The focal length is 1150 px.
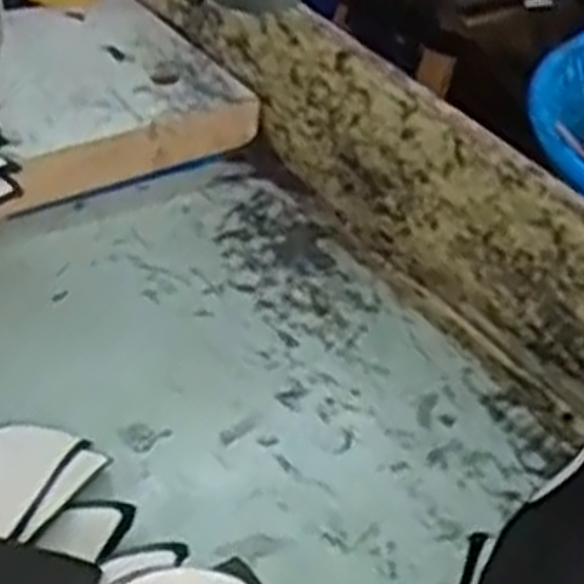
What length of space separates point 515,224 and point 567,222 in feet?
0.136

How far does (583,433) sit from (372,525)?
133mm

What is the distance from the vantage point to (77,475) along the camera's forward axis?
0.543 m

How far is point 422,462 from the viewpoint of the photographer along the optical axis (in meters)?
0.592

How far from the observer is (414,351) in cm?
65.8

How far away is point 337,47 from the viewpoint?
704mm

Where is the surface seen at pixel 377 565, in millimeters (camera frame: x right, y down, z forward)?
(39, 125, 539)

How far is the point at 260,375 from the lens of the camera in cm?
63.1

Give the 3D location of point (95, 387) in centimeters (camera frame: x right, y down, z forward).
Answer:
(-10.3, 5.0, 60.2)

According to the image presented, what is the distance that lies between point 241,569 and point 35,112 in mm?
391

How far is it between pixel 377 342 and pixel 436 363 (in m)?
0.035

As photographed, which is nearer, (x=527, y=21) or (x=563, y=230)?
(x=563, y=230)

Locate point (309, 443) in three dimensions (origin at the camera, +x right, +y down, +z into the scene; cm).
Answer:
(0.9, 7.8, 59.7)

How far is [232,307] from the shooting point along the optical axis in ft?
2.236

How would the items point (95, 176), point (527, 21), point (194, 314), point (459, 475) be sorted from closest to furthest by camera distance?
point (459, 475) → point (194, 314) → point (95, 176) → point (527, 21)

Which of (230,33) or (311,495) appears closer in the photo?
(311,495)

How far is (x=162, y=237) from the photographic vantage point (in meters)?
0.720

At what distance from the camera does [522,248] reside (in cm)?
63.0

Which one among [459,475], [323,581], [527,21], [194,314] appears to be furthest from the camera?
[527,21]

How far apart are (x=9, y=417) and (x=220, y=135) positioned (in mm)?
297

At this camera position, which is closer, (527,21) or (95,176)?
(95,176)

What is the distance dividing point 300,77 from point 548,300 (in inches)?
9.14

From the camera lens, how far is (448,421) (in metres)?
0.619
